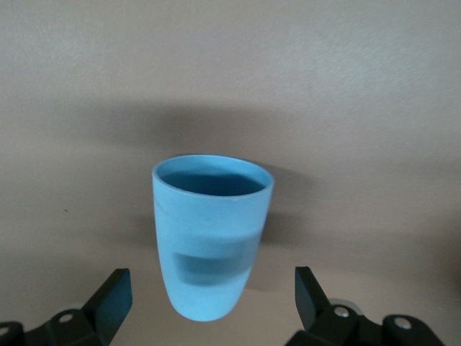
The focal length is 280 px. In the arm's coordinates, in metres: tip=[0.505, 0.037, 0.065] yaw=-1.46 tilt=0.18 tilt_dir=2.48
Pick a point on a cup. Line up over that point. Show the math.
Cup: pixel (212, 198)
Spot straight below the gripper: (217, 264)
Offset right in the picture ≈ -0.001 m
Offset up in the picture ≈ 0.046 m
Picture right, in the arm's axes = (cos(yaw), sin(yaw)) = (cos(-1.46), sin(-1.46)) = (0.111, -0.994)
Picture up, in the arm's axes = (-sin(yaw), cos(yaw)) = (0.994, 0.111)
Move = offset right × picture right + offset up × picture up = -0.001 × (0.111, -0.994) + 0.046 × (0.994, 0.111) = (0.046, 0.006) m
New position = tip + move = (0.505, 0.037) + (0.046, 0.006) = (0.551, 0.043) m
Distance to move = √(0.046² + 0.006²) = 0.046 m
Already lined up (within 0.02 m)? 0.046 ≥ 0.02, so no
